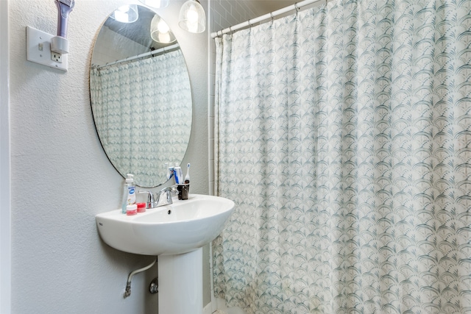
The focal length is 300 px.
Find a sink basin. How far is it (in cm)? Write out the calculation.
Position in the image: (166, 226)
Edges: (101, 237), (229, 215)
Size in the image = √((229 − 101)² + (237 − 215)²) = 130 px
True size ≈ 44.5 cm
Distance from the camera = focal length × true size / size in the image = 300 × 44.5 / 130 = 102.7 cm
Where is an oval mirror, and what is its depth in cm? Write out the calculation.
Position in the image: (140, 94)
Edges: (129, 6), (150, 187)
Size in the image = √((150 − 129)² + (187 − 6)²) = 182 px
True size ≈ 75.3 cm
Distance from the camera = focal length × true size / size in the image = 300 × 75.3 / 182 = 124.1 cm
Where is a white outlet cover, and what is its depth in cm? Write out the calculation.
Position in the image: (42, 49)
Edges: (26, 26), (62, 70)
Size in the image = √((62 − 26)² + (70 − 26)²) = 57 px
True size ≈ 16.9 cm
Distance from the camera = focal length × true size / size in the image = 300 × 16.9 / 57 = 88.9 cm
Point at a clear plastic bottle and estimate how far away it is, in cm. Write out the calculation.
Position in the image: (128, 193)
Edges: (124, 213), (131, 174)
Size in the image = √((131 − 124)² + (213 − 174)²) = 40 px
True size ≈ 14.8 cm
Distance from the camera = focal length × true size / size in the image = 300 × 14.8 / 40 = 111.0 cm
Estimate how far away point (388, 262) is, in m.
1.17
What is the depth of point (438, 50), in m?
1.08
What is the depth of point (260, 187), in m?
1.47
